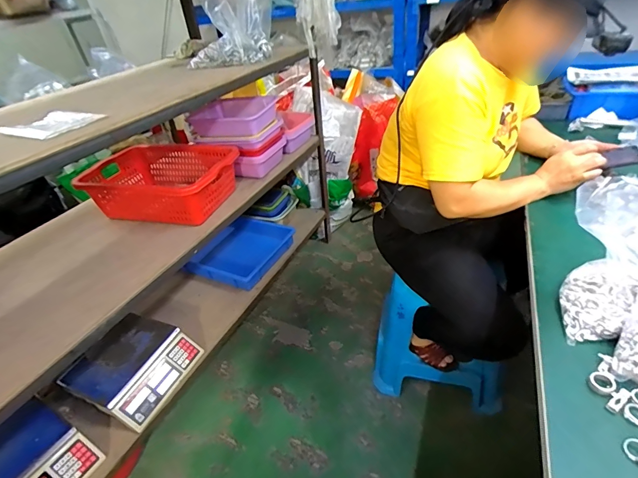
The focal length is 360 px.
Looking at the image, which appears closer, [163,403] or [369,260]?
[163,403]

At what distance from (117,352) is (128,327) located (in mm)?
130

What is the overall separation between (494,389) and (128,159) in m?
1.408

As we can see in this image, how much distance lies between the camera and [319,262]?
5.900 feet

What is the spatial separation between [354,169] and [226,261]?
889mm

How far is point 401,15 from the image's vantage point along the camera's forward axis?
2469mm

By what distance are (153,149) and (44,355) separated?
822 mm

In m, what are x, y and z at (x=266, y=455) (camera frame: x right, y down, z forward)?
(-0.160, 0.662, 1.087)

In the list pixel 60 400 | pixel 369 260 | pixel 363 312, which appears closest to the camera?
pixel 60 400

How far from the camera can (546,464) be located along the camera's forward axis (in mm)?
379

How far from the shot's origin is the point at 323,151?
1.665m

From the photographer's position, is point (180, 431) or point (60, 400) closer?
point (60, 400)

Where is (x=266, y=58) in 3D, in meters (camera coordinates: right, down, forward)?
(-0.179, -0.618, 1.224)

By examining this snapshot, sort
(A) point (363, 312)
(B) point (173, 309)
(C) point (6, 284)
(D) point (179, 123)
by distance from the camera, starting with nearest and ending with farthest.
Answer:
(C) point (6, 284) → (B) point (173, 309) → (A) point (363, 312) → (D) point (179, 123)

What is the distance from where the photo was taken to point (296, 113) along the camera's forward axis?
157.5cm

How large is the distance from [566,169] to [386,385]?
33.09 inches

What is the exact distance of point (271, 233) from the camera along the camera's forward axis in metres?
1.639

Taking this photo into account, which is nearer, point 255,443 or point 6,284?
point 6,284

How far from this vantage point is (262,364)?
1.366 m

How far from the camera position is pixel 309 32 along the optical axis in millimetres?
1352

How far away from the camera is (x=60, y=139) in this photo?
65.6cm

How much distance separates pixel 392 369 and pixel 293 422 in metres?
0.363

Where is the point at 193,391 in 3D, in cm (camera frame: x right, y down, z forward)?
(-45.0, 54.9, 128.4)
